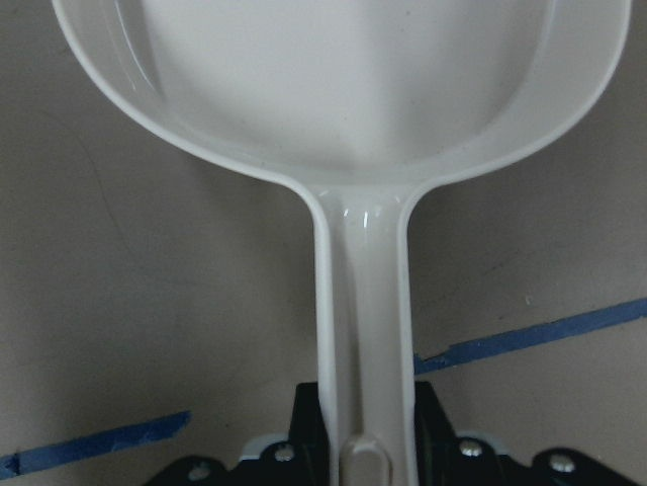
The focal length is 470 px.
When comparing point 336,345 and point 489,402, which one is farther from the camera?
point 489,402

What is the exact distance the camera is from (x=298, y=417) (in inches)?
5.28

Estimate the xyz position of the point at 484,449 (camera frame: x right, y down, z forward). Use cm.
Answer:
(3.8, 4.9, 11.3)

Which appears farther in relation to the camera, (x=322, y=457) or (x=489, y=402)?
(x=489, y=402)

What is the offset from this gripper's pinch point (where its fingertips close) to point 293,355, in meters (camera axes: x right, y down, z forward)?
(-0.028, -0.006, 0.058)

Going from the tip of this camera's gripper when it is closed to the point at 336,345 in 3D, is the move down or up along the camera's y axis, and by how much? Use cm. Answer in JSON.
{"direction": "up", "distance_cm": 2.5}

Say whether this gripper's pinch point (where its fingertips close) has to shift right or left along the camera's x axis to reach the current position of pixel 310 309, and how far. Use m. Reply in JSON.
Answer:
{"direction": "left", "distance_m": 0.020}

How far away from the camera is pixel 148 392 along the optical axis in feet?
0.694

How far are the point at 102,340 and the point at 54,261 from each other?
0.134ft

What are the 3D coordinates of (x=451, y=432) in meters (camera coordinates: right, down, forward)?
(0.033, 0.049, 0.123)

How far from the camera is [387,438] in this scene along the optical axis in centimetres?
14.6

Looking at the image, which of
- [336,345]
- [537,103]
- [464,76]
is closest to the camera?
[336,345]

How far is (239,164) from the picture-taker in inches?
6.53

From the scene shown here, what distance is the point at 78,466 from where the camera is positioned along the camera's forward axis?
8.19 inches

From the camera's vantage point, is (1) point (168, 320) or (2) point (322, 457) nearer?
(2) point (322, 457)

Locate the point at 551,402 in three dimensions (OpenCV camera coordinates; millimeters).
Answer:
(112, 78, 232)

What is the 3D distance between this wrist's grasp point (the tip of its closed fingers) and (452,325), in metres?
0.084

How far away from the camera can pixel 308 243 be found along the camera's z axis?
0.219 meters

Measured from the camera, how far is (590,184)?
234 millimetres

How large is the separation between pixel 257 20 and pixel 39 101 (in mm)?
103

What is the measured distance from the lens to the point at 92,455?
0.208 meters

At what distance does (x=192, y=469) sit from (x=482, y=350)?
0.163 m

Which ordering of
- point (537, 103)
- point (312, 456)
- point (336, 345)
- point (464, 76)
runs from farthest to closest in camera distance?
point (464, 76), point (537, 103), point (336, 345), point (312, 456)

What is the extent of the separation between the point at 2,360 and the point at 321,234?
158 mm

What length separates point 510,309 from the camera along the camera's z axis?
9.04 inches

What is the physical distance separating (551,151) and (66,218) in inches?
9.09
